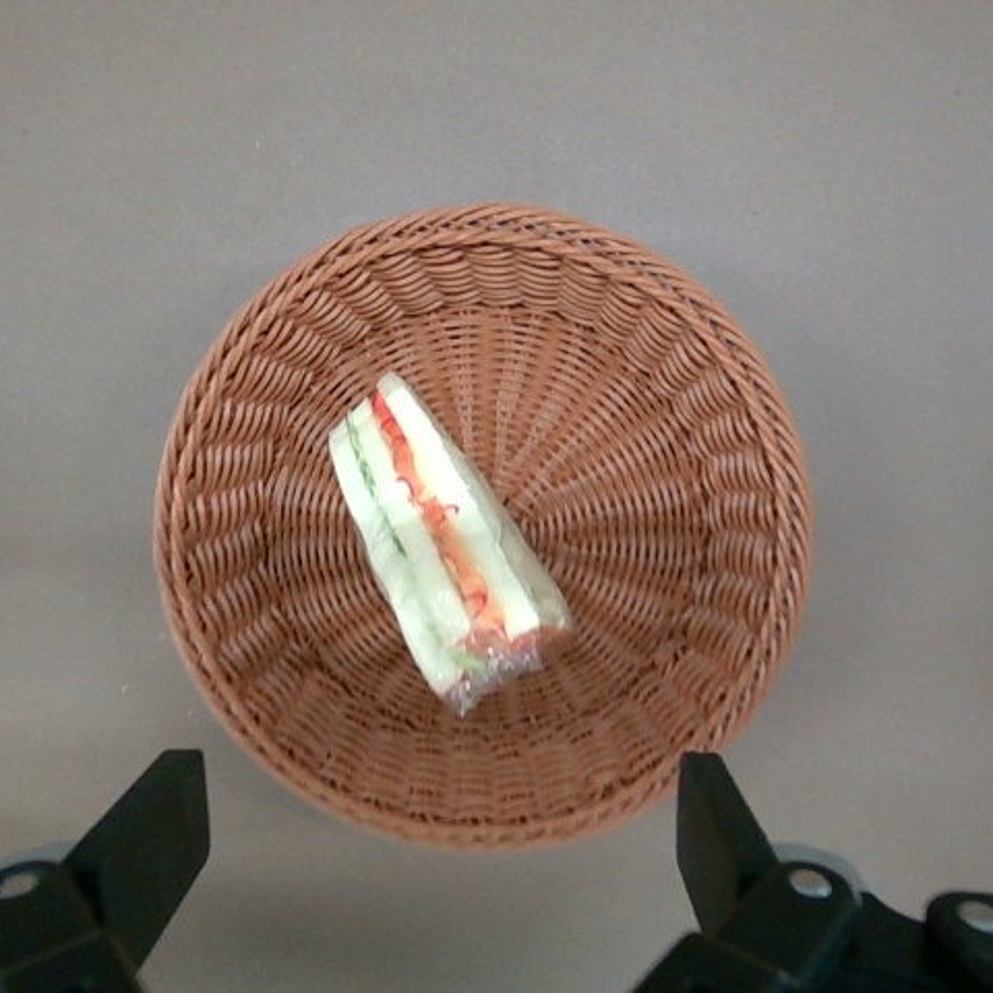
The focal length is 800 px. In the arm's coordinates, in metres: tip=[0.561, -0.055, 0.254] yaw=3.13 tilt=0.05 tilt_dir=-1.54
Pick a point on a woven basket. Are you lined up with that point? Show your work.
Woven basket: pixel (615, 404)
Going straight down, the gripper lands at: (473, 610)
Offset right in the picture ~ 0.065 m
Offset up in the picture ~ 0.075 m
Picture right, in the arm's axes = (cos(yaw), sin(yaw)) = (cos(3.13), sin(3.13)) = (-1.000, 0.012)
Picture up, in the arm's axes = (-sin(yaw), cos(yaw)) = (-0.012, -1.000)
Move = offset right * picture right + offset up * picture up = 0.065 * (-1.000, 0.012) + 0.075 * (-0.012, -1.000) = (-0.066, -0.074) m
Target = tip + move = (0.561, -0.055) + (-0.066, -0.074) = (0.495, -0.129) m
Length of the move = sqrt((-0.066)**2 + (-0.074)**2) = 0.099 m
Lined up (within 0.02 m)? 0.099 >= 0.02, so no
